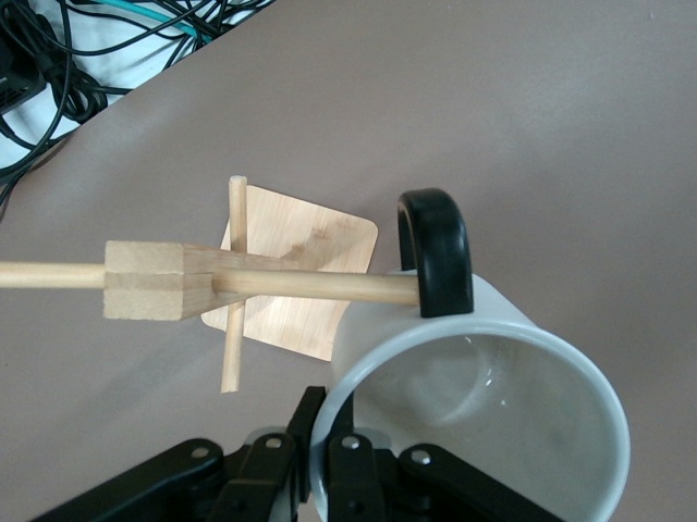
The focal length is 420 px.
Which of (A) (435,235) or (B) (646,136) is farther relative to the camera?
(B) (646,136)

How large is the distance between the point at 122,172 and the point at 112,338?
187 millimetres

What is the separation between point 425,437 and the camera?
0.653 feet

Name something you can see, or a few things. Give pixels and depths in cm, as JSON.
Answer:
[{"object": "horizontal peg", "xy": [316, 286], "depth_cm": 14.7}, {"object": "black handle", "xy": [436, 253], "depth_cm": 11.9}]

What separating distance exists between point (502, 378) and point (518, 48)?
43.0 centimetres

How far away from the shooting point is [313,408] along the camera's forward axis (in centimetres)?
14.2

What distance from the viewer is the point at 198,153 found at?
0.471m

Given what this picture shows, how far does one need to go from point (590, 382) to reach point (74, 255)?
1.694ft

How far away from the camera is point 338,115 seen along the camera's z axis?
18.64 inches

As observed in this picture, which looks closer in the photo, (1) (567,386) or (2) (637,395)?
(1) (567,386)

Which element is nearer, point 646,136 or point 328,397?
point 328,397

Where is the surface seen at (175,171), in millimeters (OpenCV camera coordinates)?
(-197, -106, 471)

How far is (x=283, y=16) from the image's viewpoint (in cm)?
47.3

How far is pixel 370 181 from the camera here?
1.555 ft

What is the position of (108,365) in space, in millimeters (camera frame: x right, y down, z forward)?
(-273, 113, 469)

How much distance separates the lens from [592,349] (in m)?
0.477

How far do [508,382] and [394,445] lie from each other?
0.191 ft

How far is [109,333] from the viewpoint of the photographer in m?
0.469
